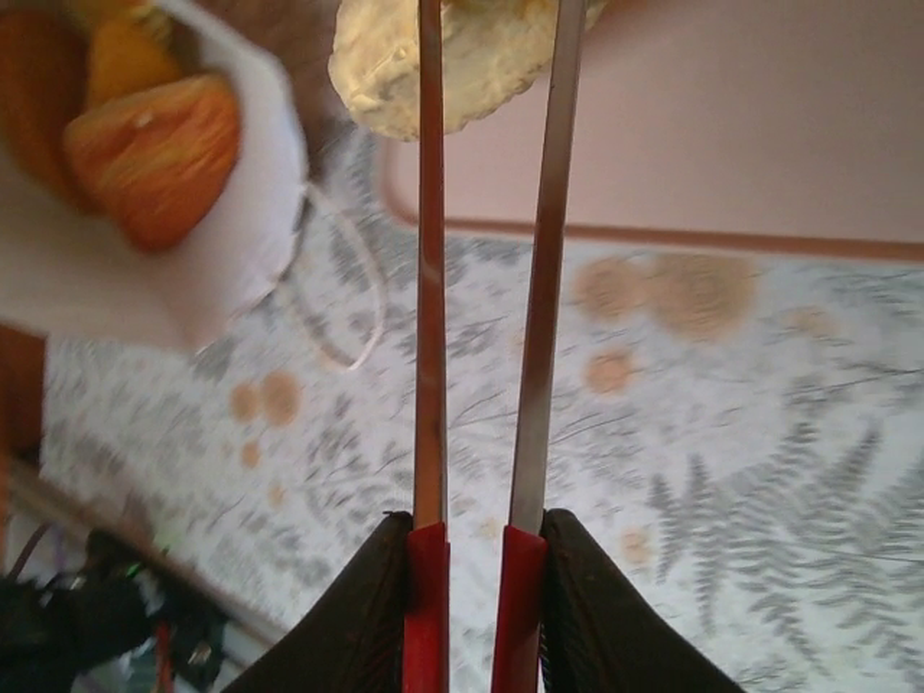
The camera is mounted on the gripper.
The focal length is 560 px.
is the bread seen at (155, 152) narrow enough for a gripper opening of 20 cm? Answer yes or no.
Answer:
Yes
Taking the beige rectangular tray seen at (758, 123) as the fixed target, in which direction, right or left, must the bread travel within the frame?
Answer:
Right
How does the bread compare with the beige rectangular tray seen at (758, 123) in distance from the camera? Answer farther or closer.
Answer:
Farther
